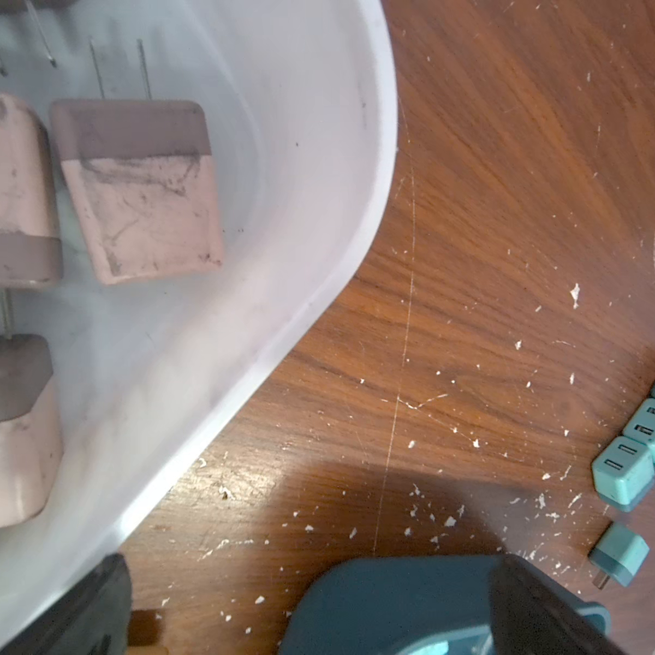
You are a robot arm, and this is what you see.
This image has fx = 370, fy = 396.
how much further forward from fingertips to the teal plug at pixel (x=623, y=467)
16.3 cm

From the wrist cam's point of view, where is the white plastic tray at pixel (x=168, y=351) relative to the gripper's aim, horizontally and vertically?
Left 5.1 cm, then up 2.3 cm

how far forward along the gripper's axis is the white plastic tray at pixel (x=168, y=351) relative to the finger tips
6.0 cm

Estimate the left/right move needed to align the gripper with the teal plug at pixel (x=623, y=467).
Right 26.1 cm

